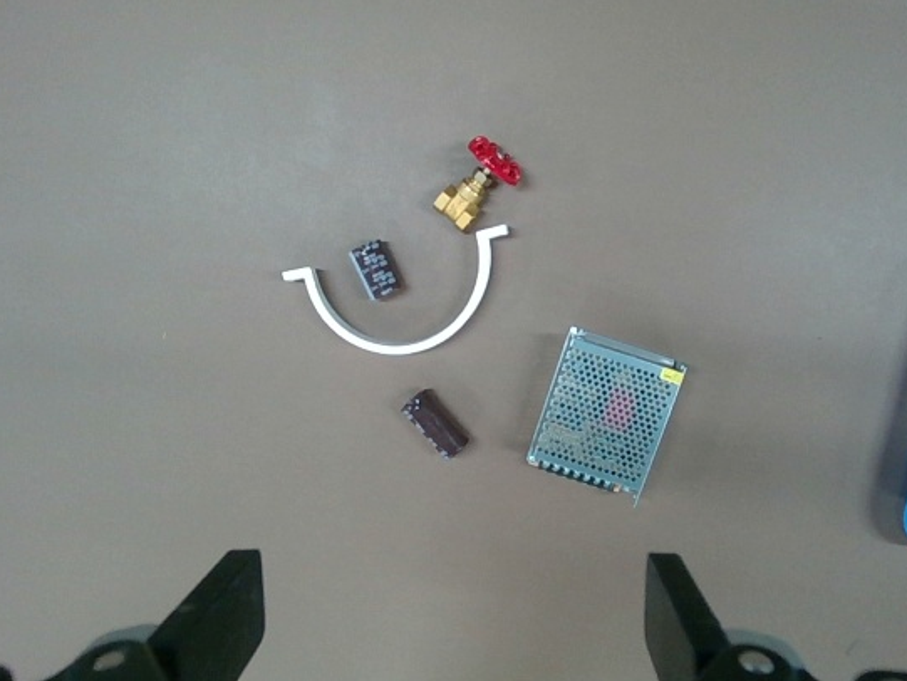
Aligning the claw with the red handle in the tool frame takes 0 cm right and 18 cm up.
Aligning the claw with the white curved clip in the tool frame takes 0 cm right and 12 cm up.
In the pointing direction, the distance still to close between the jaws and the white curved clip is 40 cm.
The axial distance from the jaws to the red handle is 38 cm.
